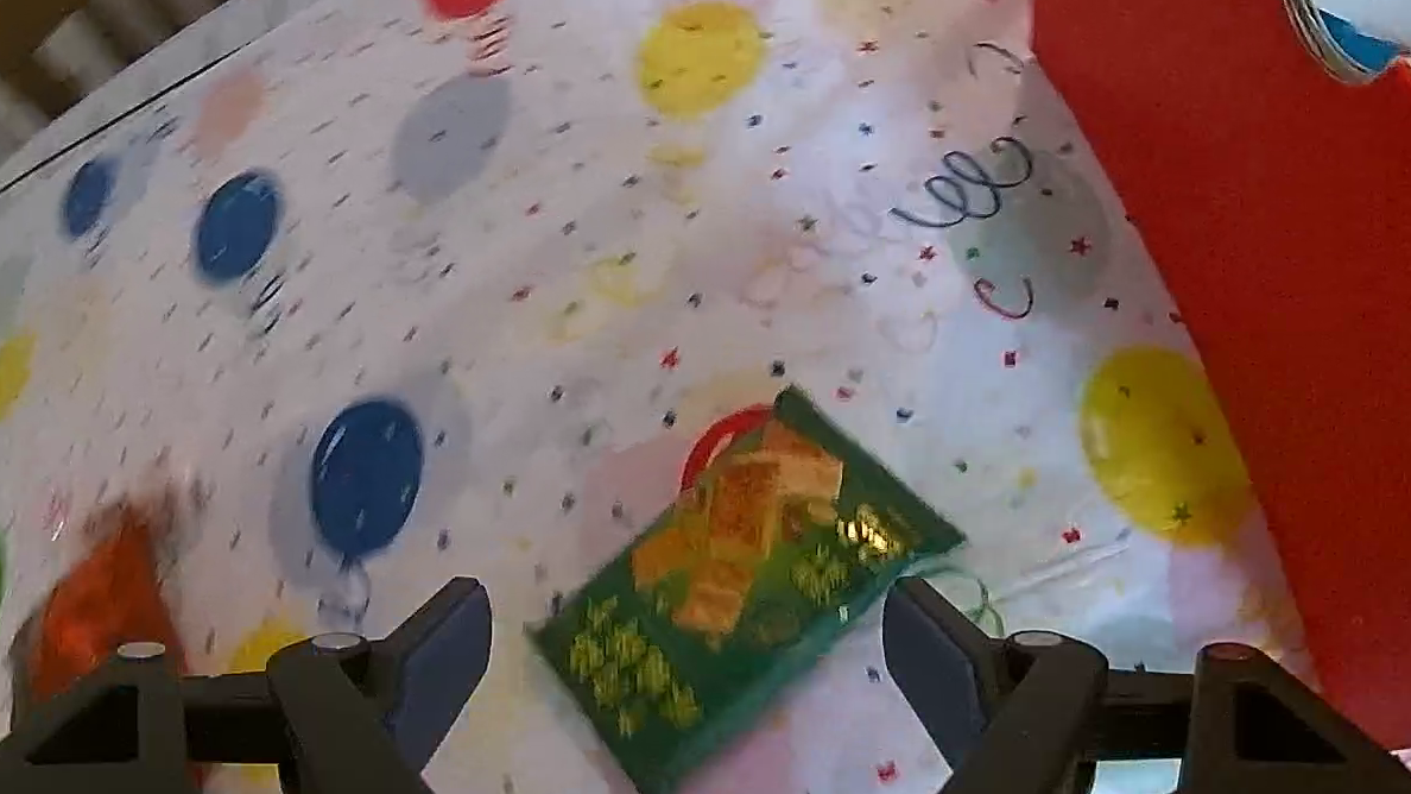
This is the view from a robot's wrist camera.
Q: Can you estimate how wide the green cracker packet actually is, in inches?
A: 1.8 in.
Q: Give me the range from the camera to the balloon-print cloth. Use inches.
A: 10.0 in.
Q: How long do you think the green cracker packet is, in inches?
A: 3.2 in.
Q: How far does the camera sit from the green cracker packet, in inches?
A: 7.2 in.
